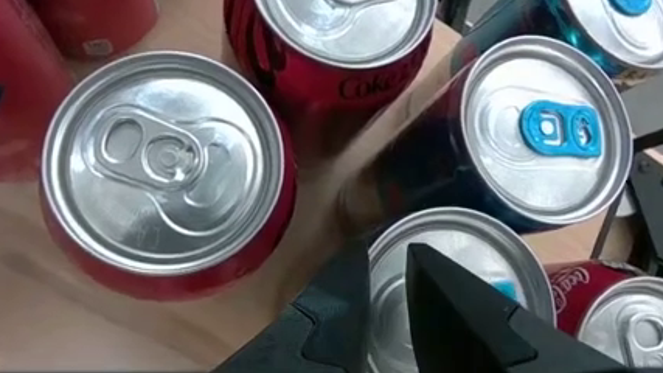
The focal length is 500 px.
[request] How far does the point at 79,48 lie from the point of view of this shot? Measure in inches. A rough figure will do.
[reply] about 9in
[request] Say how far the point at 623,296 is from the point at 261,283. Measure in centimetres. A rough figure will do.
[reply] about 19cm
